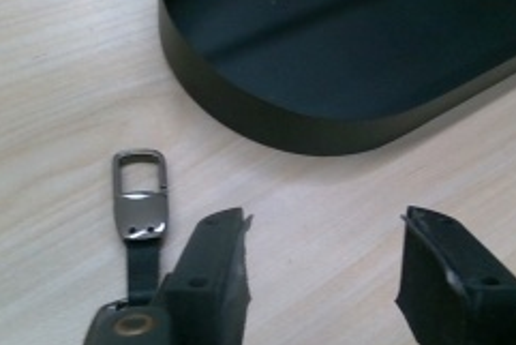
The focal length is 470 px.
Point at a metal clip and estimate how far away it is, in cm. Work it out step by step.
Pixel: (140, 204)
Endpoints: (114, 195), (165, 195)
Size in the image = 165 − 114 = 51 px
Actual size ≈ 2.0 cm
Distance from the camera = focal length × actual size ÷ size in the image = 470 × 2.0 ÷ 51 = 18.4 cm
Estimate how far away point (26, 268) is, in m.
0.169
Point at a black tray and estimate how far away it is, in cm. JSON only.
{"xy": [326, 50], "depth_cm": 24.2}
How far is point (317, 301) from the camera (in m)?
0.187
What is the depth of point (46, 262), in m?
0.172
